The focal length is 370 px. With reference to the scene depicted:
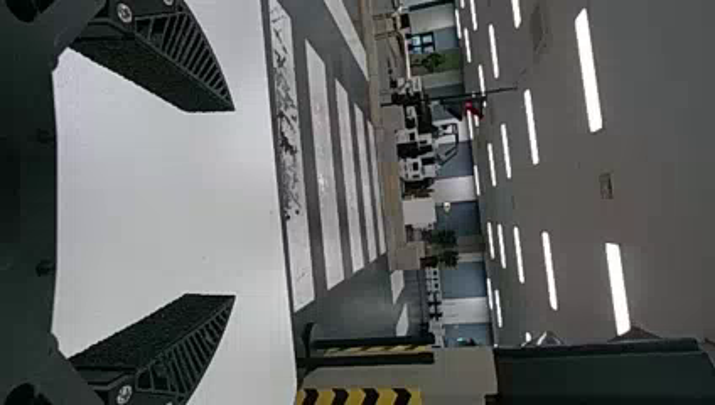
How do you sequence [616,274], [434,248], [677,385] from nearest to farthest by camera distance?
[677,385], [616,274], [434,248]

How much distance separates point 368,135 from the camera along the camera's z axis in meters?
5.967

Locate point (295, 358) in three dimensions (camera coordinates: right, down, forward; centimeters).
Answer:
(-42.2, 98.9, 229.0)

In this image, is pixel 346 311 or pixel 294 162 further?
pixel 346 311

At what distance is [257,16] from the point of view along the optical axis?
628 mm

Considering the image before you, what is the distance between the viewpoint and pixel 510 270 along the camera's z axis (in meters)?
9.203

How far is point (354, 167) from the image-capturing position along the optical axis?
183.83 inches

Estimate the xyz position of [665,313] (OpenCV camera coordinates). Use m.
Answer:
(2.391, 0.888, 2.874)

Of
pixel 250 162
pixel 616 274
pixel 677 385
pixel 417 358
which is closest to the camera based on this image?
pixel 250 162

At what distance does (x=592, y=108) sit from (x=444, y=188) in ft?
32.663

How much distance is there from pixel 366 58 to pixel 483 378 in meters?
5.724

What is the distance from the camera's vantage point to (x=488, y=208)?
11.927 m

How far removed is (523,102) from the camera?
6.507m

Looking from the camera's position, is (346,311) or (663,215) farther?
(346,311)

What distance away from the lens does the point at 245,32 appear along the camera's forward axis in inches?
22.80

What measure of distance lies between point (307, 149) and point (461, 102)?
164.50 inches

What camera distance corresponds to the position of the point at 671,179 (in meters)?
2.651

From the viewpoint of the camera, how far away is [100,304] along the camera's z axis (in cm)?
29.1

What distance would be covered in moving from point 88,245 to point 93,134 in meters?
0.093

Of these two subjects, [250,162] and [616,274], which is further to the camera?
[616,274]

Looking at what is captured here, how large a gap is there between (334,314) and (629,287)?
275.9 centimetres

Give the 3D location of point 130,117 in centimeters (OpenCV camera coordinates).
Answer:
(-21.9, -7.9, 34.2)

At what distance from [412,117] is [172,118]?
9029 millimetres
